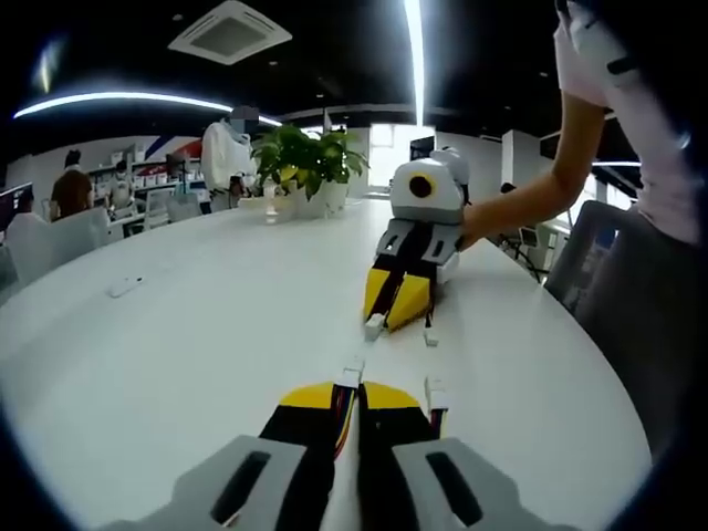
At what distance from the camera does the round white table at pixel (x=199, y=332) appear? (in mm) Roughly is fine. Write numbers in words.

one hundred sixty-four millimetres

Now determine: the potted plant at pixel (x=304, y=166) or the spot at (x=444, y=342), which is farther from the camera?

the potted plant at pixel (x=304, y=166)

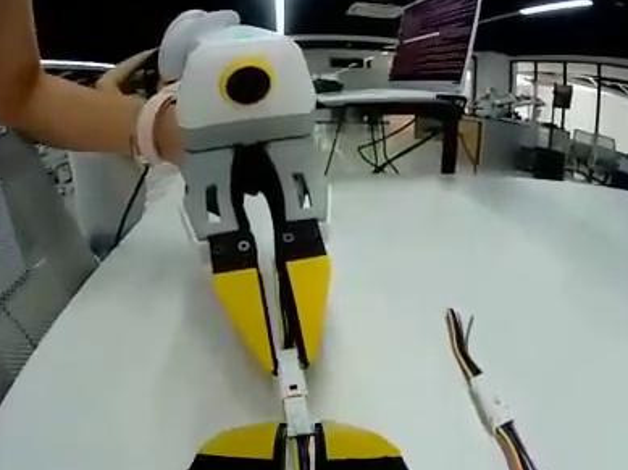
At what distance from the camera does the spare joined harness at pixel (x=502, y=430) appear? (in mm) Roughly is fine. Write numbers in words.

one hundred twenty-one millimetres

Now determine: the spot at (x=378, y=49) or the spot at (x=66, y=301), which is farther from the camera?

the spot at (x=378, y=49)

